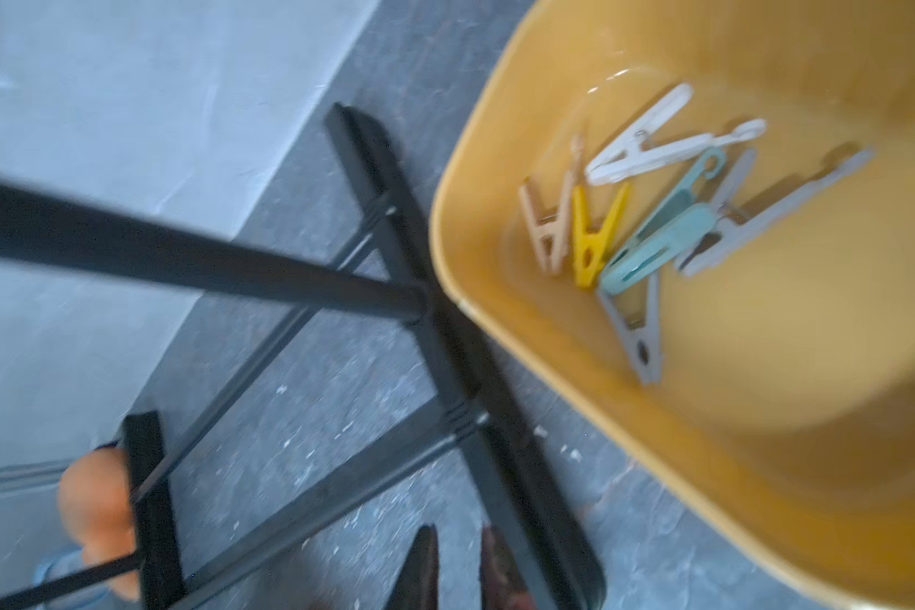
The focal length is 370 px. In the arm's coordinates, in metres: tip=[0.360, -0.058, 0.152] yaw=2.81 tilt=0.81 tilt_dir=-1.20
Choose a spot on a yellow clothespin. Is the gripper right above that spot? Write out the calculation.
Yellow clothespin: at (595, 241)
Spot straight below the gripper: (601, 454)
Gap right in the image ≈ 0.004 m
Gap up in the image ≈ 0.111 m
Image right, in the arm's axes = (cos(yaw), sin(yaw)) = (cos(2.81), sin(2.81)) = (-0.946, 0.326)
Image up, in the arm's axes = (-sin(yaw), cos(yaw)) = (-0.326, -0.946)
Move = gap right * image right + gap up * image up = 0.004 * (-0.946, 0.326) + 0.111 * (-0.326, -0.946) = (-0.040, -0.104) m
New position = tip + move = (0.360, -0.058) + (-0.040, -0.104) = (0.320, -0.162) m
Distance to move = sqrt((-0.040)^2 + (-0.104)^2) = 0.111 m
Lined up (within 0.02 m)? 0.111 >= 0.02, so no
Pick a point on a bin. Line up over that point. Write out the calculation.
Bin: at (697, 457)
Spot straight below the gripper: (601, 454)
Gap right in the image ≈ 0.048 m
Gap up in the image ≈ 0.009 m
Image right, in the arm's axes = (cos(yaw), sin(yaw)) = (cos(2.81), sin(2.81)) = (-0.946, 0.326)
Image up, in the arm's axes = (-sin(yaw), cos(yaw)) = (-0.326, -0.946)
Move = gap right * image right + gap up * image up = 0.048 * (-0.946, 0.326) + 0.009 * (-0.326, -0.946) = (-0.048, 0.007) m
New position = tip + move = (0.360, -0.058) + (-0.048, 0.007) = (0.312, -0.051) m
Distance to move = sqrt((-0.048)^2 + 0.007^2) = 0.049 m
Lined up before moving (within 0.02 m)? 0.049 >= 0.02, so no
